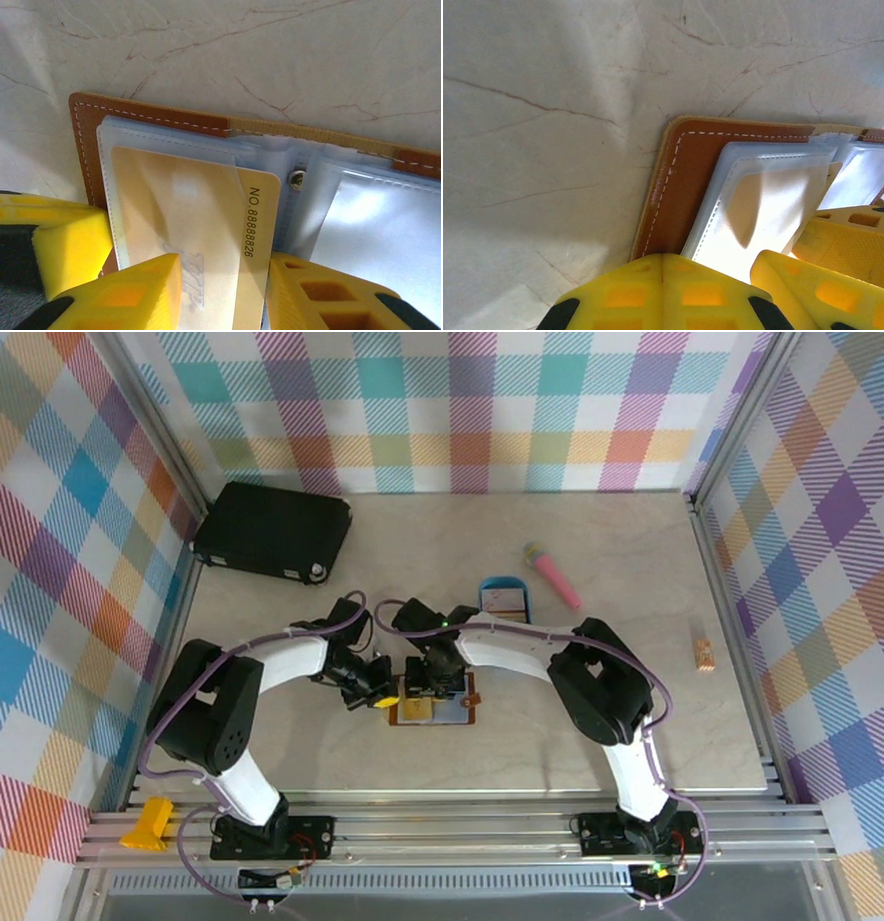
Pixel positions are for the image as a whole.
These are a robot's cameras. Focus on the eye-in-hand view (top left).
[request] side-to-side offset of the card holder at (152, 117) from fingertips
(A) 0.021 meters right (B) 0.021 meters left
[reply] B
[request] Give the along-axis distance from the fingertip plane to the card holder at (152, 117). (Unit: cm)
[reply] 1.3 centimeters
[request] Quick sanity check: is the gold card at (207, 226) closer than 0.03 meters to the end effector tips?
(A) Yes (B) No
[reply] A
